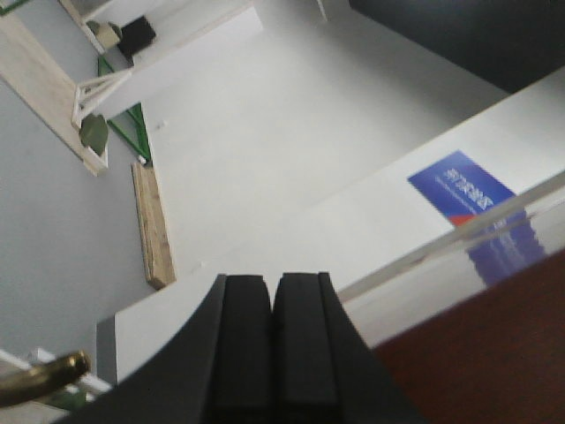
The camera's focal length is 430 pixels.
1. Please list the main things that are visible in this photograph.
Blue sign, brass-coloured fitting, black gripper, white panels, grey floor
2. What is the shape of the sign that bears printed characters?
Rectangular
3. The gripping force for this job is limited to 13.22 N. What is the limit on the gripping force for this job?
The gripping force is limited to 13.22 N.
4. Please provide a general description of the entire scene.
The photograph shows a tilted indoor view with large white surfaces, a grey floor and a brown surface at the lower right. A blue sign with white characters is on the right, and a curved brass-coloured fitting is at the lower left. Dark gripper parts extend into the view from the bottom edge.
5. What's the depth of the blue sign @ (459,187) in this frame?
2.1 metres.
